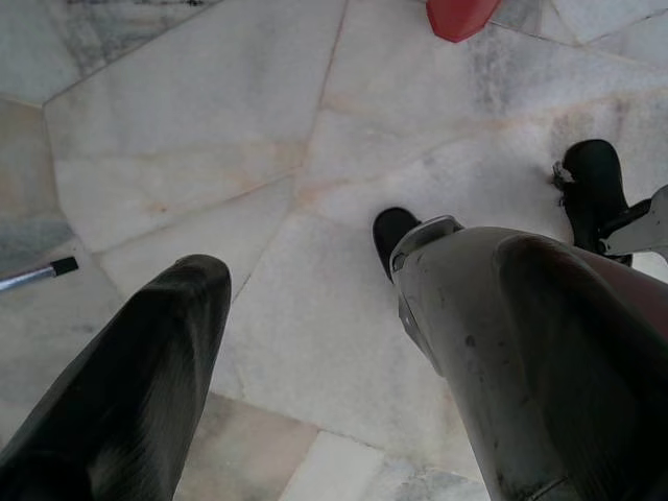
Prompt: The marble floor at pixel <208, 157> — depth in metres? Digits only.
Response: 0.598

Prompt: Estimate depth: the spot at <154, 65>. Report lengths in metres. Digits only.
Response: 0.585

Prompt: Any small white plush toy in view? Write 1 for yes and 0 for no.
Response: 0

